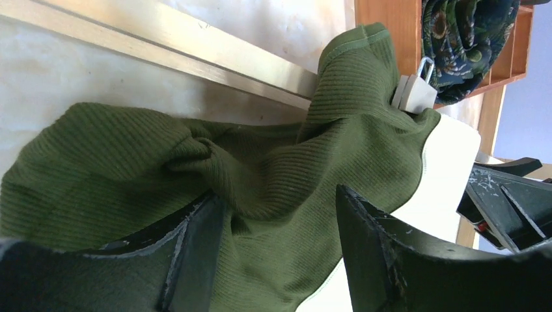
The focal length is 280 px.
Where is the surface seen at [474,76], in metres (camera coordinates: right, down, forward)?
(0.156, -0.064, 0.224)

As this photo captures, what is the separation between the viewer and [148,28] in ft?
0.296

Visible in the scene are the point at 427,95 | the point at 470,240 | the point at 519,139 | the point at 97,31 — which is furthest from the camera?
the point at 519,139

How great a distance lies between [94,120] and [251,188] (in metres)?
0.063

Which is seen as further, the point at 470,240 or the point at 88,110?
the point at 470,240

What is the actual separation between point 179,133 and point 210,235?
0.044 meters

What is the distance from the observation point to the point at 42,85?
109 millimetres

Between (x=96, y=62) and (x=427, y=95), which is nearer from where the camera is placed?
(x=96, y=62)

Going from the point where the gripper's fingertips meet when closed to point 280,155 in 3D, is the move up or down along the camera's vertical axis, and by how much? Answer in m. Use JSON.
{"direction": "up", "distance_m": 0.020}

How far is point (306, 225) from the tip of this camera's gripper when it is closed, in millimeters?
41

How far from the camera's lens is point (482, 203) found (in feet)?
0.781

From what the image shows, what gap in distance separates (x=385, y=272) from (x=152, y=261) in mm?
62

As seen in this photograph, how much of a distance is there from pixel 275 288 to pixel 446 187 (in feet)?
0.428

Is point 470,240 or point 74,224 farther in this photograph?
point 470,240

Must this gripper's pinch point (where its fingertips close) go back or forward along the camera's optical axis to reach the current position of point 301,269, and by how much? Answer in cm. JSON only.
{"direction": "forward", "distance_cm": 4.4}

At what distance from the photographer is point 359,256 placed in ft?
0.346

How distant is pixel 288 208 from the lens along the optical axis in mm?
114

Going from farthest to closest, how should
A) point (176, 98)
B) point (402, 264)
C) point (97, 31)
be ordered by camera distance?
point (176, 98) > point (97, 31) > point (402, 264)

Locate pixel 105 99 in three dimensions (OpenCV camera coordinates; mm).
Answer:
(-77, -25, 123)

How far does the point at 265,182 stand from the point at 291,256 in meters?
0.085

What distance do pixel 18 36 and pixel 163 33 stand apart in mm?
58

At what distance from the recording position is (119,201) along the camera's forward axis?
11.8cm

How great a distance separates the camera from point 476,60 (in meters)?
0.208

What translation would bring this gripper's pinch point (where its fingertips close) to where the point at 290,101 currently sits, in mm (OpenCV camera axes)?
(7, -55, 38)

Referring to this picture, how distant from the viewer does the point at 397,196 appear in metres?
0.171

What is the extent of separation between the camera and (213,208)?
0.395 feet

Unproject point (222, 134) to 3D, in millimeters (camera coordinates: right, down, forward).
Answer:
(-30, -11, 148)
